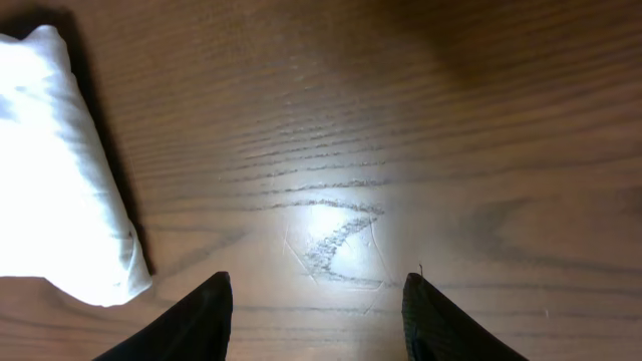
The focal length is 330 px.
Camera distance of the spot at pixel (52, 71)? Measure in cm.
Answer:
17.8 centimetres
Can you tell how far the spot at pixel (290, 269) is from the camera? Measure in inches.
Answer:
8.3 inches
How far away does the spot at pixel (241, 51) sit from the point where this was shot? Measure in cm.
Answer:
16.6 centimetres
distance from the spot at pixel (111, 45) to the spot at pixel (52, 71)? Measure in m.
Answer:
0.036 metres
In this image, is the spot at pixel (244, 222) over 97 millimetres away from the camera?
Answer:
yes
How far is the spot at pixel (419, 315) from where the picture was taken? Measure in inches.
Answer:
3.2 inches
